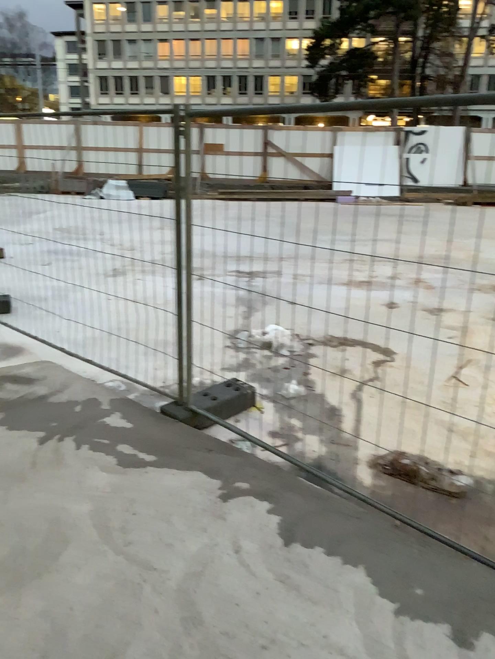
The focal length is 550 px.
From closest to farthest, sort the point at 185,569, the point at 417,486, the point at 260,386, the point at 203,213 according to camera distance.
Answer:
the point at 185,569 → the point at 417,486 → the point at 203,213 → the point at 260,386

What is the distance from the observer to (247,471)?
112 inches

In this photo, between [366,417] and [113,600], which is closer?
[113,600]

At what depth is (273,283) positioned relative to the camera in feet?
9.22

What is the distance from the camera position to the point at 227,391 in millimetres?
3408

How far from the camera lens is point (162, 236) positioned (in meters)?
3.43

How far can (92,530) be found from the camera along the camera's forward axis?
7.77 ft

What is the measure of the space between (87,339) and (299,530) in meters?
2.52

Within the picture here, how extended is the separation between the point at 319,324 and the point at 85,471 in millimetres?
1441

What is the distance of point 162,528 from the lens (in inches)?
93.9

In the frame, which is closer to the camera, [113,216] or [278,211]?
[278,211]

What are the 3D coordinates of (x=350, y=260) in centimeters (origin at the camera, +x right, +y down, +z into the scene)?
(46, -28, 242)

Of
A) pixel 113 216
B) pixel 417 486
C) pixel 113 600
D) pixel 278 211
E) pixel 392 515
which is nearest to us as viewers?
pixel 113 600

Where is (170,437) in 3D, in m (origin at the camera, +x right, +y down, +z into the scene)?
(-0.45, 0.69, 3.25)

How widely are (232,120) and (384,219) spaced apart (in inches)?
43.2

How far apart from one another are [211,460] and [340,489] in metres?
0.70

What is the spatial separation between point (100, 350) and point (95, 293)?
45 centimetres

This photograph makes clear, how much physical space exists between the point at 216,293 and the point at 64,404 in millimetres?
1391

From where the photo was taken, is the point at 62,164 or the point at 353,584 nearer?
the point at 353,584

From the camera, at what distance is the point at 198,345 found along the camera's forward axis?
3.42 metres

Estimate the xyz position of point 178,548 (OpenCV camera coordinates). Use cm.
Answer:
(-28, 93, 225)

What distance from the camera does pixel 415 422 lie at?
362 centimetres

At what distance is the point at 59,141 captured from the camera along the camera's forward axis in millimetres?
3889
